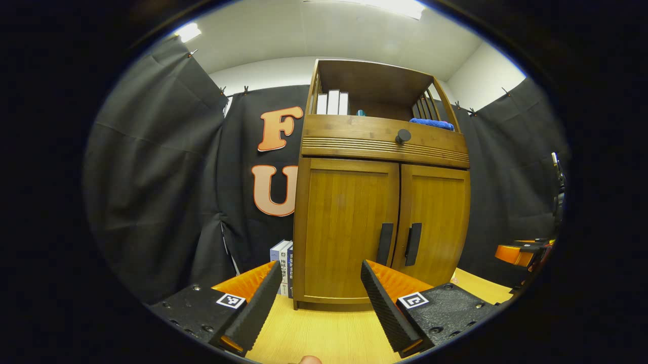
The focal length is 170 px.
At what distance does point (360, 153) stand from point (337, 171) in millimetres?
82

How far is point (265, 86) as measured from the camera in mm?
974

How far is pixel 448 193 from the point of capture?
0.387 m

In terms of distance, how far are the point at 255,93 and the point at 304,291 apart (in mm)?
1349

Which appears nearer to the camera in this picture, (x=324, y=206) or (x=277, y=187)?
(x=324, y=206)

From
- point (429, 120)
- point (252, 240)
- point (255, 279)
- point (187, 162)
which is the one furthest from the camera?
point (252, 240)

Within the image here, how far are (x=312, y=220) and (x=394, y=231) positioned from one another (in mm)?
223

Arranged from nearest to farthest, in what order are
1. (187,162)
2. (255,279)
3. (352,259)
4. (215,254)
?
1. (255,279)
2. (352,259)
3. (187,162)
4. (215,254)

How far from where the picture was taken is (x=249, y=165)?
89.5 centimetres

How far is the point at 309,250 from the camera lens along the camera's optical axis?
40.5cm

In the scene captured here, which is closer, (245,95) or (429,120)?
(429,120)

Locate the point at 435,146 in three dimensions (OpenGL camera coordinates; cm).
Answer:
(34.8, 13.7, -40.2)

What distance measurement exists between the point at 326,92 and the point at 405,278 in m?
0.978

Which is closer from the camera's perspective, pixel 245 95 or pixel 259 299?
pixel 259 299

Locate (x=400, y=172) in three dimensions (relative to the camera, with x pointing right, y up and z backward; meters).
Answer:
(0.216, 0.040, -0.415)

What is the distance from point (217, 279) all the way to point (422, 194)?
1148 millimetres

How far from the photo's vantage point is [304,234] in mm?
408

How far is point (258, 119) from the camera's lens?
3.001ft

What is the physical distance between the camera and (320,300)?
0.395 meters

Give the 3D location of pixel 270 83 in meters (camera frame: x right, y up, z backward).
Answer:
(-0.409, 0.901, -0.975)

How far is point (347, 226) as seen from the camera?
407 mm

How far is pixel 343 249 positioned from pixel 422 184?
0.997ft

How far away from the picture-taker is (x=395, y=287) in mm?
84
